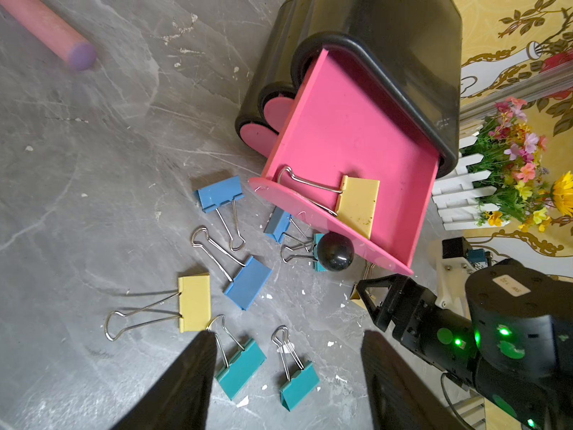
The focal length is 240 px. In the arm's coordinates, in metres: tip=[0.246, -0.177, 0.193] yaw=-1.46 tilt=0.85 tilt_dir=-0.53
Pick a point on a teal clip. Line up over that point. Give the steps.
Teal clip: pixel (301, 384)
Where the gripper would land: (184, 290)
Offset right in the picture ≈ 0.142 m
Offset up in the picture ≈ -0.113 m
Picture right, in the arm's axes = (cos(yaw), sin(yaw)) = (cos(-1.46), sin(-1.46)) = (0.111, -0.994)
Picture up, in the arm's axes = (-sin(yaw), cos(yaw)) = (0.994, 0.111)
Move = offset right · picture right + offset up · picture up = 0.142 · (0.111, -0.994) + (-0.113) · (0.994, 0.111) = (-0.097, -0.154) m
Goal = tip + move = (0.246, -0.177) + (-0.097, -0.154) = (0.149, -0.331) m
Distance to move = √((-0.097)² + (-0.154)²) = 0.182 m
Lined up before the move (within 0.02 m)? 0.182 ≥ 0.02, so no
